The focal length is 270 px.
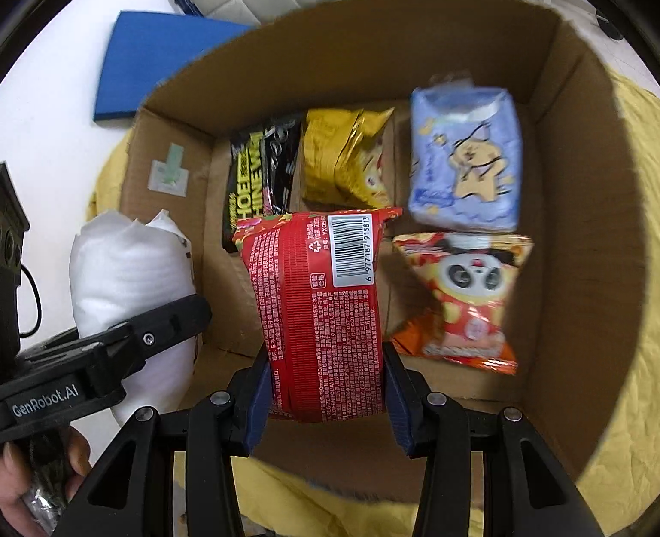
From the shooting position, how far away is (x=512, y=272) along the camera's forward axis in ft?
0.355

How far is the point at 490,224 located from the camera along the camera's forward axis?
120mm

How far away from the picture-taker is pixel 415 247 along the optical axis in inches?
5.60

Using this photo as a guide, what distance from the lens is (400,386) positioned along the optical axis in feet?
0.266

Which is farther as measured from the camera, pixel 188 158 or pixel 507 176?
pixel 188 158

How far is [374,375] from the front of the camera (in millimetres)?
97

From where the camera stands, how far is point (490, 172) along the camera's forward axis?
4.56 inches

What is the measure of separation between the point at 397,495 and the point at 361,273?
10.1 centimetres

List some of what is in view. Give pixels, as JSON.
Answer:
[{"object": "cardboard box", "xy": [587, 254]}]

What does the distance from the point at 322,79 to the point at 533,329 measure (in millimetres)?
235

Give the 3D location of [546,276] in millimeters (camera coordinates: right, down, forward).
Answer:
(149, 4, 136)

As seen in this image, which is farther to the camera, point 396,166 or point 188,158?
point 188,158

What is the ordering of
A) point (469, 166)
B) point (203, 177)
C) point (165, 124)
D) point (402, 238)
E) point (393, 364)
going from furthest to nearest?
point (203, 177) > point (165, 124) > point (402, 238) > point (469, 166) > point (393, 364)

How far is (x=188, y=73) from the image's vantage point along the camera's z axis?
13.9 cm

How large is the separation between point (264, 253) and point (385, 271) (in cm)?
10.5

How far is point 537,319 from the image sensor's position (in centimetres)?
13.9

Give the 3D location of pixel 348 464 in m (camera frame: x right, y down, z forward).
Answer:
(0.010, 0.100, 0.108)

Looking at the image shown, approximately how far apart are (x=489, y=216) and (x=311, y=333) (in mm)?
107
